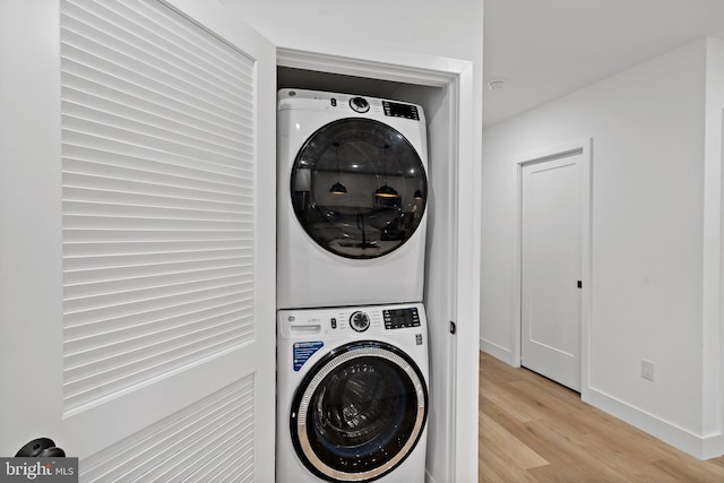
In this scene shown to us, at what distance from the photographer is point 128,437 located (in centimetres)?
91

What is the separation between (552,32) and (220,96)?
202cm

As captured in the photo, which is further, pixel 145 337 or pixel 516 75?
pixel 516 75

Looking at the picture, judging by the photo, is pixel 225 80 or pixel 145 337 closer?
pixel 145 337

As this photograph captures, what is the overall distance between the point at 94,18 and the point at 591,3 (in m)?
2.20

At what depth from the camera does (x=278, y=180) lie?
5.02 feet

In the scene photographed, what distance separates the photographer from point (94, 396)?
0.84 meters

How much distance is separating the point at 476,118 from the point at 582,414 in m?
2.37

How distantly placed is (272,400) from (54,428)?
0.70 meters

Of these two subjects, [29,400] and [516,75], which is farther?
[516,75]

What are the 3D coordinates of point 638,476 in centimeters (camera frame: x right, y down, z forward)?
(149, 126, 200)

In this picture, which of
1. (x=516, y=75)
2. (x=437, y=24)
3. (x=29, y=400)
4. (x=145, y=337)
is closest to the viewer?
(x=29, y=400)

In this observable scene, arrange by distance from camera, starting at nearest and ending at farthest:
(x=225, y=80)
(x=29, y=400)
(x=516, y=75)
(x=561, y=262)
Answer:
1. (x=29, y=400)
2. (x=225, y=80)
3. (x=516, y=75)
4. (x=561, y=262)

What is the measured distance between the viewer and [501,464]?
6.84 feet

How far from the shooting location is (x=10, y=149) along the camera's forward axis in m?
0.69

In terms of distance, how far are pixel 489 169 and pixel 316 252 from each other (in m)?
3.15

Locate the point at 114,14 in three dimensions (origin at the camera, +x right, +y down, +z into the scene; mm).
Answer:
(-583, -536, 876)

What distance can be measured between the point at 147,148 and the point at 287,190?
0.62 meters

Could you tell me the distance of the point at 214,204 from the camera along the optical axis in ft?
3.69

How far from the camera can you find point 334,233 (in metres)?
1.57

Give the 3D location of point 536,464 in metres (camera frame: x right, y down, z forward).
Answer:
(0.98, 1.25, 2.09)

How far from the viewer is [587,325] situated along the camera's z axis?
295 centimetres

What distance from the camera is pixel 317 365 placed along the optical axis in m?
1.52
